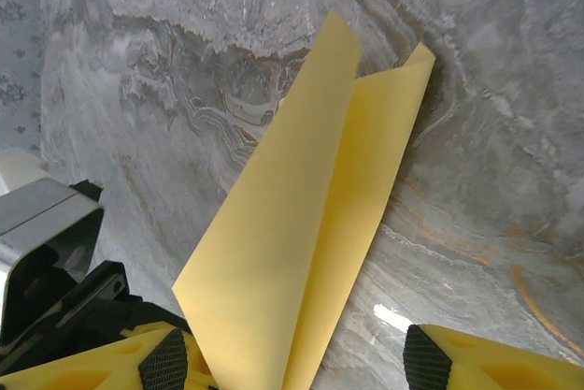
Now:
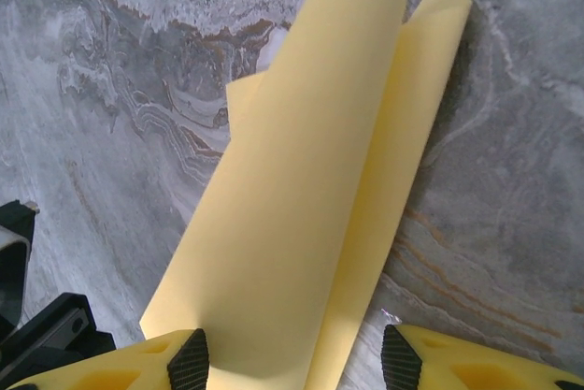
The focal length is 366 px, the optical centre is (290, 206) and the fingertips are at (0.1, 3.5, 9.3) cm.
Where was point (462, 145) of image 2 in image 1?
[437, 133]
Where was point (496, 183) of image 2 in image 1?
[457, 157]
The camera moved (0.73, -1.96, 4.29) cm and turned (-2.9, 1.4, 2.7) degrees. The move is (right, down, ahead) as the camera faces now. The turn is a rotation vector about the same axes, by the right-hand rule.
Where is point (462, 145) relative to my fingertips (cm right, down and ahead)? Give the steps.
In image 1: (437, 133)
Lens distortion: small
Corrected for the turn = (437, 133) rotated by (2.9, -1.4, -2.7) degrees = (424, 108)
Disparity in x = 424 − 462 = -38 px
Pixels from centre = 424 − 290 = 134 px
Depth = (focal length × move right − pixels from centre × move ahead) / disparity = (366 × 0.73 − 134 × 4.29) / (-38) = (267.18 − 574.86) / (-38) = -307.68 / (-38) = 8.1 cm
Right of the camera = (x − centre x) × depth / focal length = (462 − 290) × 8.1 / 366 = 3.8 cm
Down from the camera = (y − centre y) × depth / focal length = (145 − 206) × 8.1 / 366 = -1.3 cm
Offset = (right, down, depth) − fingertips = (3.8, -1.3, 8.1) − (0.1, 3.5, 9.3) = (3.7, -4.8, -1.2) cm
Would closing now pinch that exact spot? no
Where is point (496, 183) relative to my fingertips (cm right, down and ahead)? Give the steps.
In image 1: (457, 157)
Lens distortion: small
Corrected for the turn = (457, 157) rotated by (2.9, -1.4, -2.7) degrees = (445, 131)
Disparity in y = 131 − 183 = -52 px
Pixels from centre = 131 − 206 = -75 px
Depth = (focal length × move down − pixels from centre × move ahead) / disparity = (366 × (-1.96) − (-75) × 4.29) / (-52) = (-717.36 − (-321.75)) / (-52) = -395.61 / (-52) = 7.6 cm
Right of the camera = (x − centre x) × depth / focal length = (496 − 290) × 7.6 / 366 = 4.3 cm
Down from the camera = (y − centre y) × depth / focal length = (183 − 206) × 7.6 / 366 = -0.5 cm
Offset = (right, down, depth) − fingertips = (4.3, -0.5, 7.6) − (0.1, 3.5, 9.3) = (4.2, -4.0, -1.7) cm
Would closing now pinch that exact spot? no
